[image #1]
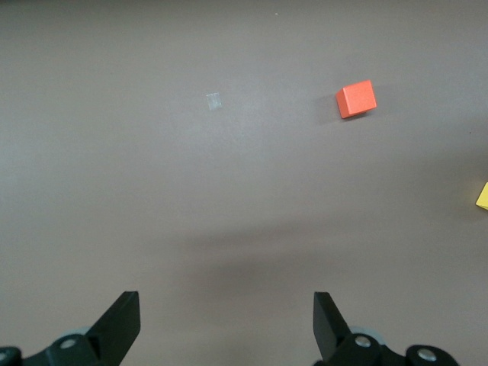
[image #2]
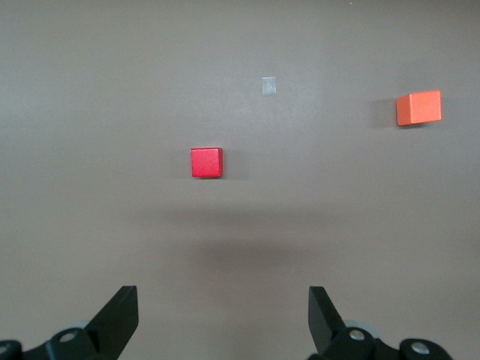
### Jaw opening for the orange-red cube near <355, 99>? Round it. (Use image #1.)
7 cm

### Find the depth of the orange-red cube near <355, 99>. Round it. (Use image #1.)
51 cm

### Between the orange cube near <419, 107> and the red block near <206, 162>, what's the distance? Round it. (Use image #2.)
37 cm

